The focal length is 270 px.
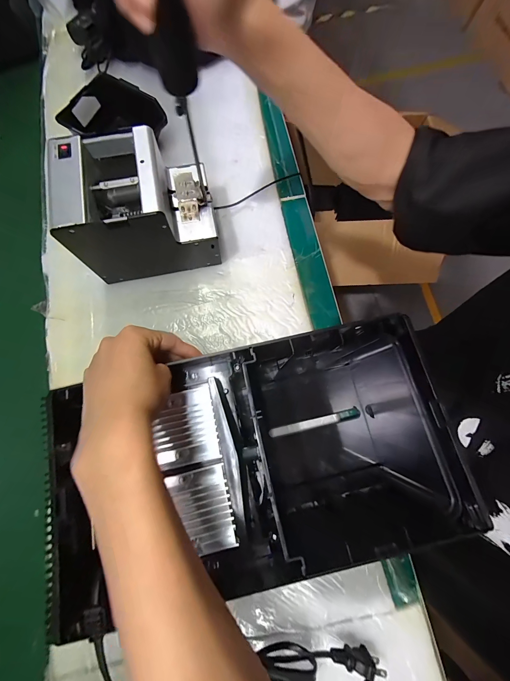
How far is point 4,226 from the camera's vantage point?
1.847 ft

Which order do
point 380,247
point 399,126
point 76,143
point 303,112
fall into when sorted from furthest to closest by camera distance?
1. point 380,247
2. point 76,143
3. point 399,126
4. point 303,112

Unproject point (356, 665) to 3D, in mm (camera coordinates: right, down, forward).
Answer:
(104, 337, 310)

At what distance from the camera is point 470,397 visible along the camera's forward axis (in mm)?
278

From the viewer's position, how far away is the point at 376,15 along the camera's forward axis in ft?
4.91

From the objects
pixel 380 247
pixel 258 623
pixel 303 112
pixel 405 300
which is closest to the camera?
pixel 303 112

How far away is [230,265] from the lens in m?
0.42

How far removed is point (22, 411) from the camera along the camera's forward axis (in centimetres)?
53.0

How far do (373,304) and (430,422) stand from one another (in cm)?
102.7

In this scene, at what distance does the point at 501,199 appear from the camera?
22.5cm

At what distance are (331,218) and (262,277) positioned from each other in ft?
1.72

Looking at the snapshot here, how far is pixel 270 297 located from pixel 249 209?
161mm

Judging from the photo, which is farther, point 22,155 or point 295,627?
point 22,155

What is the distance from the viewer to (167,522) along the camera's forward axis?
0.16 m

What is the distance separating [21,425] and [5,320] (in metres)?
0.24

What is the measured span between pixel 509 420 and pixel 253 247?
0.36m

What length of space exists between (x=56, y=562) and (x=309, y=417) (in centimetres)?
28.7

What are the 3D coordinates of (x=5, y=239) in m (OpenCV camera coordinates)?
(-0.563, -0.231, 0.574)

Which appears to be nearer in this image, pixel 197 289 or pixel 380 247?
pixel 197 289

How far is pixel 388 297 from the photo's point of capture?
1.19 m

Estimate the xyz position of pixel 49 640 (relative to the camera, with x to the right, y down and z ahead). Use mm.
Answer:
(-153, 220, 207)

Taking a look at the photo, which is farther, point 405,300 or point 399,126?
point 405,300

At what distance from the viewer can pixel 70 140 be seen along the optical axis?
295 mm
